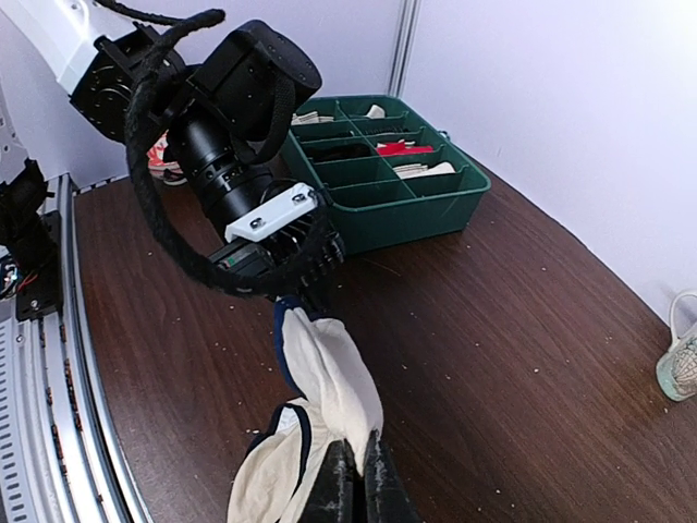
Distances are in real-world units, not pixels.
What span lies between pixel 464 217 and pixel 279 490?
1.333 ft

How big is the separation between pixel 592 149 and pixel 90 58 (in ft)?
2.121

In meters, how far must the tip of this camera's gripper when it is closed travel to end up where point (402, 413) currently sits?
0.259

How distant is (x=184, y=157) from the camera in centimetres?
24.2

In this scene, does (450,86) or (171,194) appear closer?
(171,194)

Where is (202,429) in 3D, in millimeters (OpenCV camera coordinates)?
(-138, 155, 291)

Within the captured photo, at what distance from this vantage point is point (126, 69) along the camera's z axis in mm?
181

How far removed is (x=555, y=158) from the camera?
0.560m

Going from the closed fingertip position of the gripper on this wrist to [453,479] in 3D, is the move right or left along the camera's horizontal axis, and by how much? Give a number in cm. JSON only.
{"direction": "right", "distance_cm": 8.9}

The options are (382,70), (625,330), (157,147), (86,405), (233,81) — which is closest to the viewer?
(233,81)

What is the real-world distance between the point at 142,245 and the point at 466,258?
43.5 centimetres

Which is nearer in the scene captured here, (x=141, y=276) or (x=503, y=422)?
(x=503, y=422)

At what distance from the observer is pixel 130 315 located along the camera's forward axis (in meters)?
0.357

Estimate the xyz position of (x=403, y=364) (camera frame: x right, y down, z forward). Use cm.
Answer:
(5.1, 10.9, 36.8)

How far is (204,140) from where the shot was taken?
0.775 feet

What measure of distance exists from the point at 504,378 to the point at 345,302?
0.198m

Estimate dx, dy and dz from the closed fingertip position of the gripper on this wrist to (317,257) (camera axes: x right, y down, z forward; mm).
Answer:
(-18, -55, 77)

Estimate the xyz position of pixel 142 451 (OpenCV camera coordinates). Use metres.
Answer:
(-0.191, 0.174, 0.264)

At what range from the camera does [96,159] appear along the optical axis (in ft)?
1.760

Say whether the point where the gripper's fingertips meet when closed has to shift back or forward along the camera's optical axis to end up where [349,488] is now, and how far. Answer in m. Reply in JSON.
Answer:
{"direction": "back", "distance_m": 0.023}

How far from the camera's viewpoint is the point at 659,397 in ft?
1.175

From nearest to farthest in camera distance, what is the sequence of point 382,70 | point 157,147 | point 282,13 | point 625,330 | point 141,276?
1. point 141,276
2. point 625,330
3. point 157,147
4. point 282,13
5. point 382,70

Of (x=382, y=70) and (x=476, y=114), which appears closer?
(x=476, y=114)

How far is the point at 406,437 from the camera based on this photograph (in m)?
0.314

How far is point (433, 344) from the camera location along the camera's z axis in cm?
38.9

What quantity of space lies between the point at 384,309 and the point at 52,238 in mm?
460

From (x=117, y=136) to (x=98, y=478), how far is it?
0.947 ft
